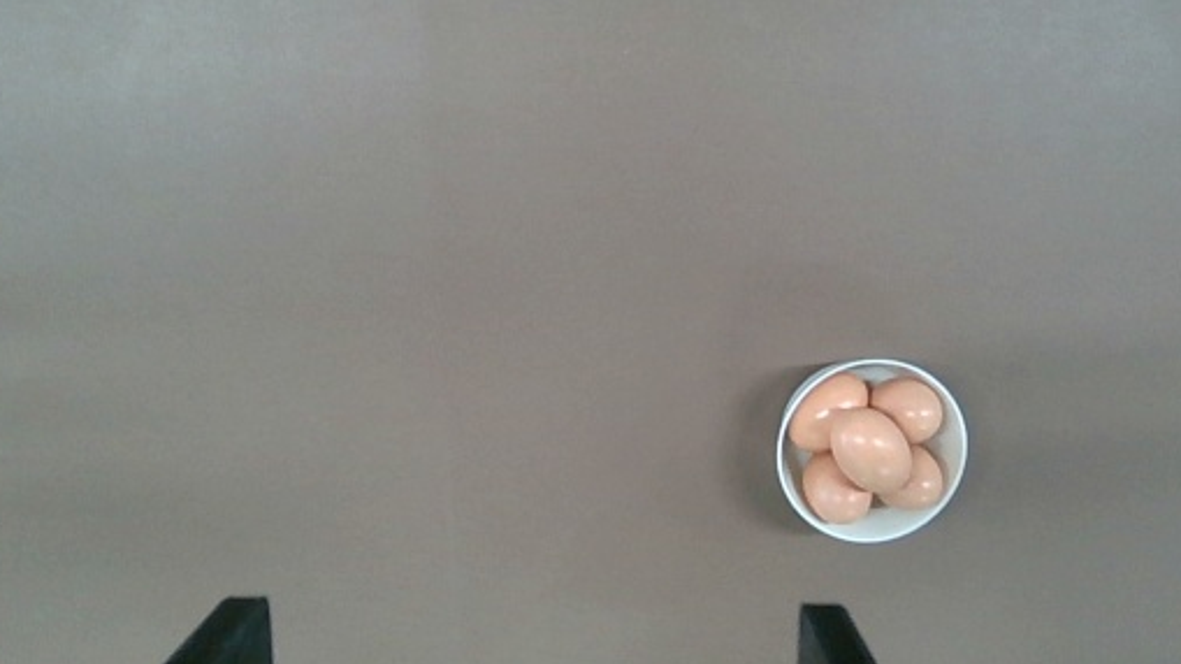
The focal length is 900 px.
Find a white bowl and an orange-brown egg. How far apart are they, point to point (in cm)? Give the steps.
White bowl: pixel (887, 523), depth ≈ 57.2 cm
Orange-brown egg: pixel (831, 495), depth ≈ 55.5 cm
Offset in the image plane ≈ 4.6 cm
Depth offset = 57.2 − 55.5 = 1.7 cm
Distance = √(offset in the image plane² + depth offset²) = √(4.6² + 1.7²) = 4.9 cm
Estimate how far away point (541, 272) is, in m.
0.583
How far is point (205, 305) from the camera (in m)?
0.585
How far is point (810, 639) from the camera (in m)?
0.138
